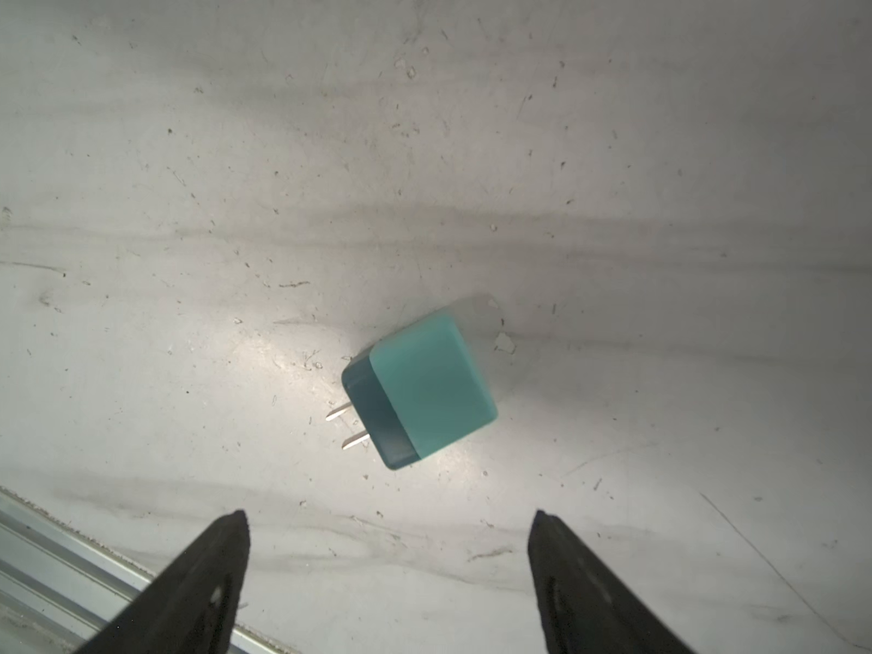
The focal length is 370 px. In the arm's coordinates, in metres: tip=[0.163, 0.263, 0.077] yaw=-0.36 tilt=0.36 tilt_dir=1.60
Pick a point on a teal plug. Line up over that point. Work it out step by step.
Teal plug: at (419, 392)
Going straight down, the gripper lands at: (405, 464)
Offset right in the image ≈ 0.003 m
Offset up in the image ≈ 0.025 m
Image right, in the arm's axes = (cos(yaw), sin(yaw)) = (cos(-0.36), sin(-0.36)) = (0.936, -0.352)
Image up, in the arm's axes = (-sin(yaw), cos(yaw)) = (0.352, 0.936)
Move = offset right × image right + offset up × image up = 0.003 × (0.936, -0.352) + 0.025 × (0.352, 0.936) = (0.012, 0.022) m
Goal = tip + move = (0.163, 0.263) + (0.012, 0.022) = (0.175, 0.285) m
Length of the move = √(0.012² + 0.022²) = 0.025 m
Lined up before moving (within 0.02 m)? 0.025 ≥ 0.02, so no
